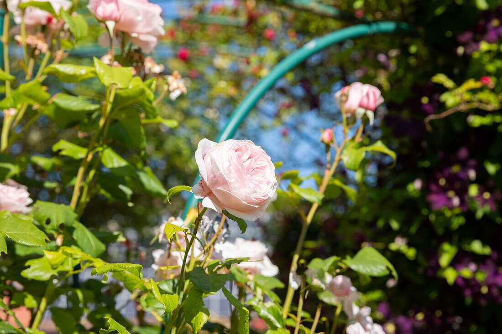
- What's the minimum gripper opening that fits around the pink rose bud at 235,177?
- I'd estimate 0.078 m.
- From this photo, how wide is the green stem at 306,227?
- Somewhere near 0.008 m.
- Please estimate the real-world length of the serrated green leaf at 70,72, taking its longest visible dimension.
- Approximately 0.058 m.
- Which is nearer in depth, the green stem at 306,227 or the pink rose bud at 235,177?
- The pink rose bud is closer to the camera.
